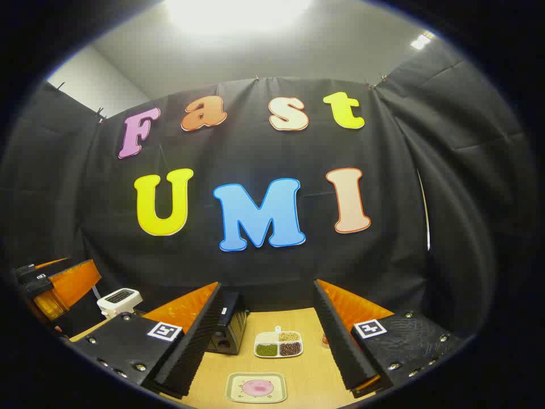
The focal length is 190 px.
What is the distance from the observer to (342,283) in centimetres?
70.8

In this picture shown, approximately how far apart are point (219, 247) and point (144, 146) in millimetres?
735

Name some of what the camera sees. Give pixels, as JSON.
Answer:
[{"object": "square plate", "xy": [256, 388]}, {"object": "wooden table", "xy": [309, 375]}]

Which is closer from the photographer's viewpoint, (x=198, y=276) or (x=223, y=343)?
(x=223, y=343)

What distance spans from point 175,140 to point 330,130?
2.566 ft

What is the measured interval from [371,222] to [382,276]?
31.4cm

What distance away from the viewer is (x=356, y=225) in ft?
2.412

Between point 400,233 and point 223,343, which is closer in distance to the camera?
point 223,343

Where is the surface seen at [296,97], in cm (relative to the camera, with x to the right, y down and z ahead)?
(14.5, -69.3, 86.8)

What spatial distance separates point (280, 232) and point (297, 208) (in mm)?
134

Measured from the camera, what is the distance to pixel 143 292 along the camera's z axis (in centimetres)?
64.8

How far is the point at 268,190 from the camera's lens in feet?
2.478

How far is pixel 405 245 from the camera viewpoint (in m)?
0.698

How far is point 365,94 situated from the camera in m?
0.885

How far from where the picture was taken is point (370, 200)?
757mm

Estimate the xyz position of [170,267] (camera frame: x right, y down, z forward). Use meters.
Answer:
(-0.467, 0.327, 0.692)

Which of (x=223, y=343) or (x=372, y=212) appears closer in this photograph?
(x=223, y=343)

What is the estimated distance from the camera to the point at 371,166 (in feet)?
2.564
